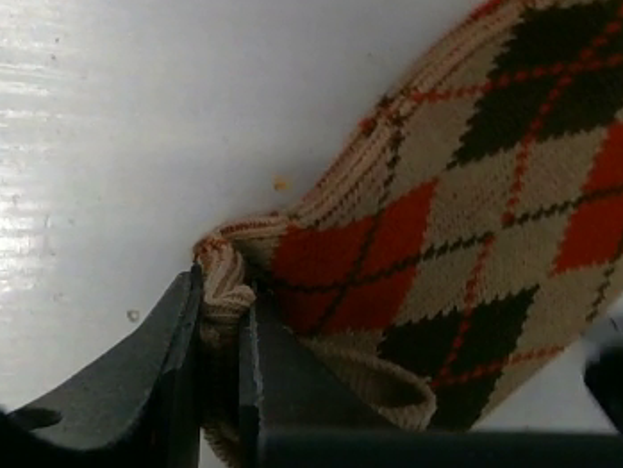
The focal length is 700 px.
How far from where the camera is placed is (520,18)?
0.143 metres

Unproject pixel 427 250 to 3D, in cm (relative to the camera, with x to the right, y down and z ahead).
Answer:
(2.5, 0.3, 15.3)

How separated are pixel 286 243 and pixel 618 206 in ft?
0.249

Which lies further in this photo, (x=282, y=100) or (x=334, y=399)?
(x=282, y=100)

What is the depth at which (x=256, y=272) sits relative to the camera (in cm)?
14.6

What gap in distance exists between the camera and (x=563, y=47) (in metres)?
0.146

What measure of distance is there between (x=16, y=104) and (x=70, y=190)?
0.020 metres

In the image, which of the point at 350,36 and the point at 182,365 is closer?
the point at 182,365

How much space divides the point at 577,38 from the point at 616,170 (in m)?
0.031

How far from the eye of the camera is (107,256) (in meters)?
0.148

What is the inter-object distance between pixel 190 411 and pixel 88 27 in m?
0.086

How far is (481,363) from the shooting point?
16.5 cm

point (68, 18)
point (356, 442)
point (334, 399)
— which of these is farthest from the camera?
point (68, 18)

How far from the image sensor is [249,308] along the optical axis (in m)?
0.121

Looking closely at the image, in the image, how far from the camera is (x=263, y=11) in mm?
139

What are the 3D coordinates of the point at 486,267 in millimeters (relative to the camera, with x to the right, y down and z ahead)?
(38, 7, 157)

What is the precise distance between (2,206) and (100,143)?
24 mm

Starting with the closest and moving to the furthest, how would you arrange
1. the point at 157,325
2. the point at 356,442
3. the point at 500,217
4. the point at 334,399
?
the point at 356,442 < the point at 334,399 < the point at 157,325 < the point at 500,217

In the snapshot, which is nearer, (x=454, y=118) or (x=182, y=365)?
(x=182, y=365)

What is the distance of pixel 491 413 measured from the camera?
0.183 meters

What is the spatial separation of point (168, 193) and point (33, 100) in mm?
33

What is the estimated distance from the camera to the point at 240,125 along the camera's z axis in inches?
5.70

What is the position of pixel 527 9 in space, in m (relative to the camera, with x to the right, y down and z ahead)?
(0.043, -0.045, 0.143)
